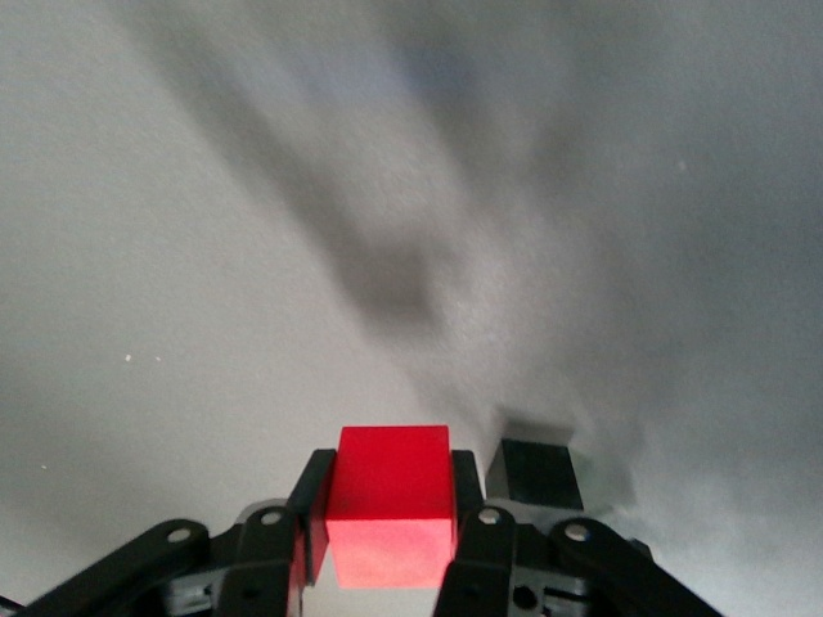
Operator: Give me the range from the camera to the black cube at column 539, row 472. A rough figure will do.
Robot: 22 centimetres
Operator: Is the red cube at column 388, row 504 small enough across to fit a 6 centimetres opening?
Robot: Yes
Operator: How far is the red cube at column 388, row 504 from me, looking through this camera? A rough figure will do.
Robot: 13 centimetres
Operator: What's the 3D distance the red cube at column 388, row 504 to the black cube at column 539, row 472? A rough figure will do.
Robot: 11 centimetres
